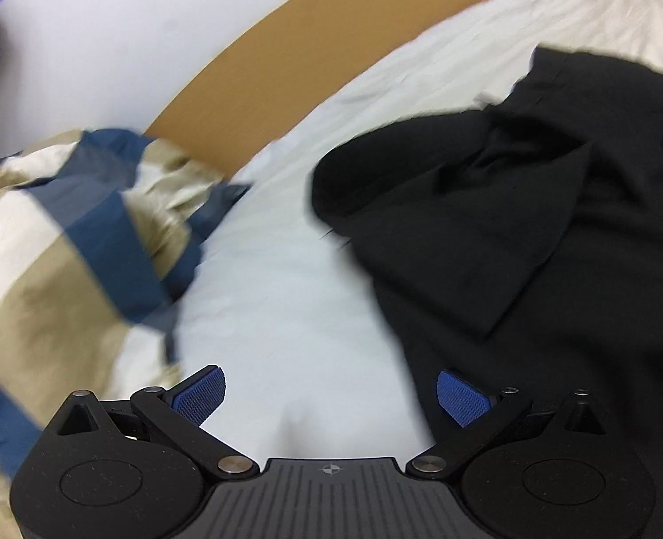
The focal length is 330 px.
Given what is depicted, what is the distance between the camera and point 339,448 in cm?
16.6

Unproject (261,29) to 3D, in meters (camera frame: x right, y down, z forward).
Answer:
(-0.126, -0.439, 0.470)

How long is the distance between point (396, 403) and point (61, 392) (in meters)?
0.333

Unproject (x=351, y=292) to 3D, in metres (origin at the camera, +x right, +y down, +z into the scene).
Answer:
(0.015, 0.017, 0.238)

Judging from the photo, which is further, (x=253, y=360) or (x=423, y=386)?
(x=253, y=360)

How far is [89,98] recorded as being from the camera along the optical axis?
47.5 centimetres

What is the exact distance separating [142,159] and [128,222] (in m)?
0.187

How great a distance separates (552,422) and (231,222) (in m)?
0.489

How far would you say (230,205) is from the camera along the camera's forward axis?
52.8 centimetres

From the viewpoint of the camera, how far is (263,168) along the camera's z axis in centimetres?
54.6

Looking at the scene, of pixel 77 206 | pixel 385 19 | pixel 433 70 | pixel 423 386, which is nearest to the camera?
pixel 423 386

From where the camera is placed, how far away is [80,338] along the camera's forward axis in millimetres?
281

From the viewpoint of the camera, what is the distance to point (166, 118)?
0.530 m

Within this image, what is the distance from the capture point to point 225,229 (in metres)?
0.487

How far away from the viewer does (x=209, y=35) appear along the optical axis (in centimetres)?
47.2

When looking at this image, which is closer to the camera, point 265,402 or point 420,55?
point 265,402

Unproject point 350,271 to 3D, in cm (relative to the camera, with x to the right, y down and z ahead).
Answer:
(1.5, 0.1, 25.4)

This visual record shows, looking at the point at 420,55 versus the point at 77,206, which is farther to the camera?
the point at 420,55

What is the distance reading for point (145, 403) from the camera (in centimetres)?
8.1

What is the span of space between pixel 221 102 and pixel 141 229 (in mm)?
306

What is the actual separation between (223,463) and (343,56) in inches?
25.39

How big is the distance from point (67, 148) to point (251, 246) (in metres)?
0.388

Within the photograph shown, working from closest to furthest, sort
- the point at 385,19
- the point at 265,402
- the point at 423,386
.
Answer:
the point at 423,386 → the point at 265,402 → the point at 385,19
